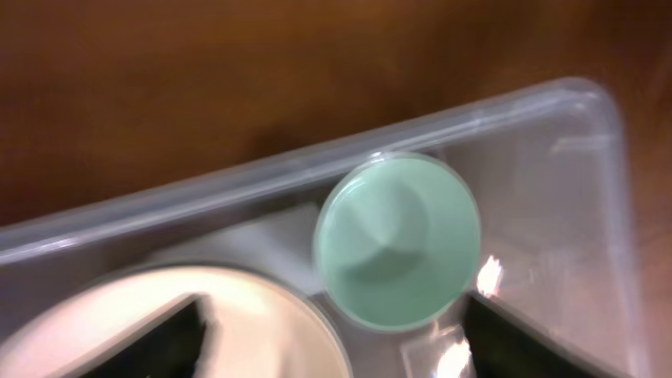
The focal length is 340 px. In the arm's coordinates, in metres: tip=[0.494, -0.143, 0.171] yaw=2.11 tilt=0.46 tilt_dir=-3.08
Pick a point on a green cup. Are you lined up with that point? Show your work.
Green cup: pixel (397, 240)
Spot straight below the gripper: (286, 221)
Offset right in the image ≈ 0.084 m
Offset up in the image ≈ -0.014 m
Image right, in the arm's axes = (cos(yaw), sin(yaw)) = (cos(2.11), sin(2.11)) = (-0.513, 0.858)
Image up, in the arm's axes = (-sin(yaw), cos(yaw)) = (-0.858, -0.513)
Move = offset right * image right + offset up * image up = 0.084 * (-0.513, 0.858) + (-0.014) * (-0.858, -0.513) = (-0.031, 0.079) m
Target = tip + move = (0.494, -0.143) + (-0.031, 0.079) = (0.463, -0.064) m
Length of the move = sqrt((-0.031)^2 + 0.079^2) = 0.085 m
Lined up (within 0.02 m)? 0.085 >= 0.02, so no
